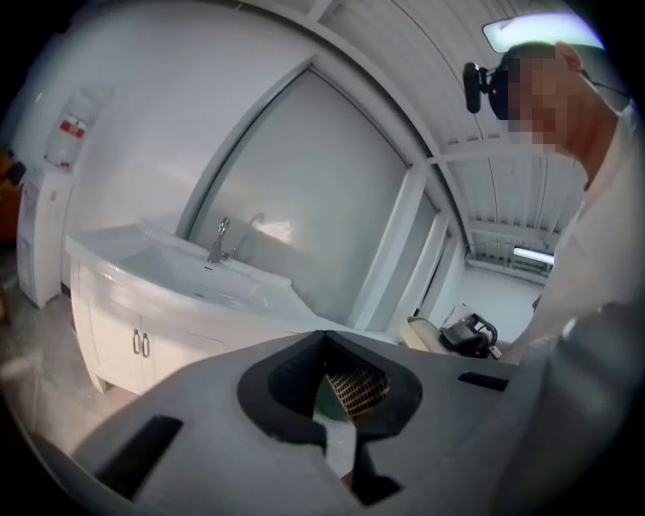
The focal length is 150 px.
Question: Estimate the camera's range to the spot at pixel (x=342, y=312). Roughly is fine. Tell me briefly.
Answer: 5 feet, roughly.

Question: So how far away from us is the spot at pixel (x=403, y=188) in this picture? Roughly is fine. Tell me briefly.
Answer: Roughly 5 feet.

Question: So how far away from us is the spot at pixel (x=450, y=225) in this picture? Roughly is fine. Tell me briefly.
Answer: Roughly 7 feet from the viewpoint.

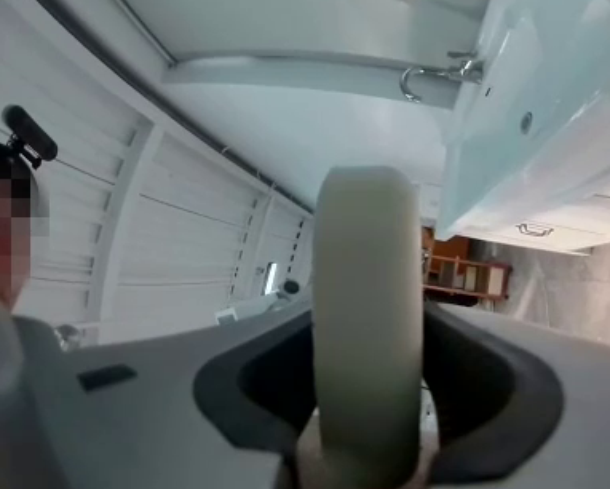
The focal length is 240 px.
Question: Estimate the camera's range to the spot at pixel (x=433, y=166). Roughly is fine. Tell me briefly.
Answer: 4 feet, roughly.

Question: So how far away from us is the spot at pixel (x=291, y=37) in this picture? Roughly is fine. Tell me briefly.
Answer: Roughly 3 feet.

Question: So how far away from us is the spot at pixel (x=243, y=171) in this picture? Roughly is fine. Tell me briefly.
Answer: Roughly 9 feet from the viewpoint.

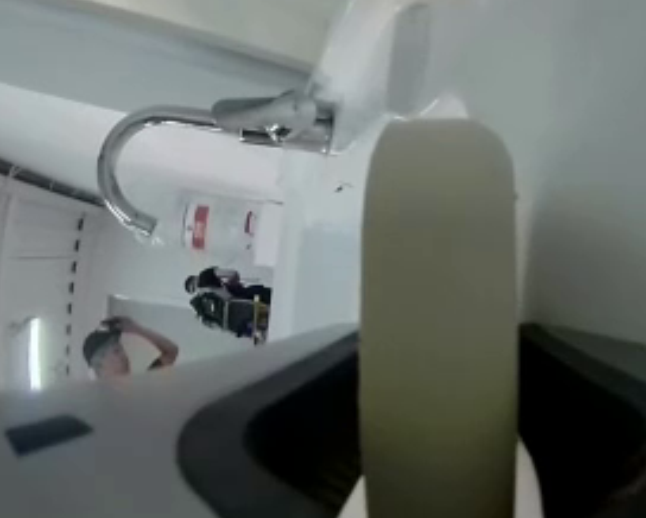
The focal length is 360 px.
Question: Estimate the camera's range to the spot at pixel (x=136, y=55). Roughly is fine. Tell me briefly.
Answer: 2 feet, roughly.

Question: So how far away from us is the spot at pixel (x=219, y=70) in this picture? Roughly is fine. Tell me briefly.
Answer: Roughly 2 feet.

